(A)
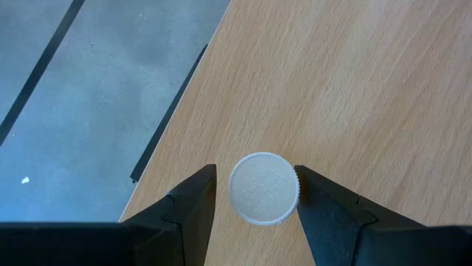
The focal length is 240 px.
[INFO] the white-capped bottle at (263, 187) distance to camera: 8.1 cm
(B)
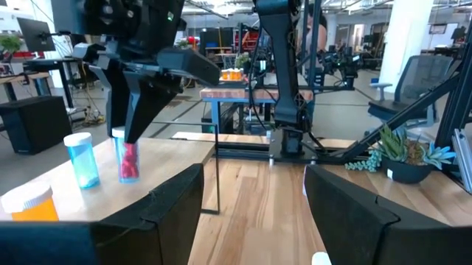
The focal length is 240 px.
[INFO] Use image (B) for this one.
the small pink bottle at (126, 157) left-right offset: 13.6 cm to the left
